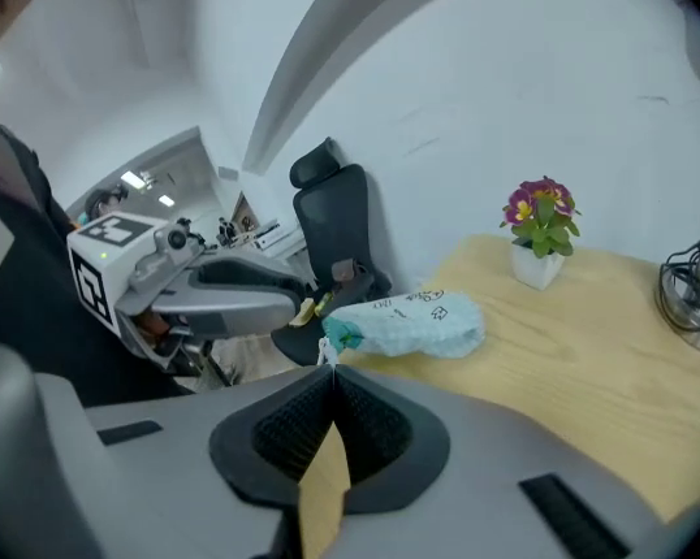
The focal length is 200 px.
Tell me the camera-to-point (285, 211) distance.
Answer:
1.79 metres.
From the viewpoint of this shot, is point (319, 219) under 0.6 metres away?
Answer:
No.
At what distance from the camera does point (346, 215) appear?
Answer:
0.85 metres.
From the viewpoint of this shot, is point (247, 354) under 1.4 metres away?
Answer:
No.
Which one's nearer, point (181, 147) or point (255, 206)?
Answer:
Point (255, 206).
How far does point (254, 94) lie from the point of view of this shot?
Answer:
0.68 metres.
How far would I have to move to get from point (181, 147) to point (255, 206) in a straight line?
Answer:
2.32 metres.
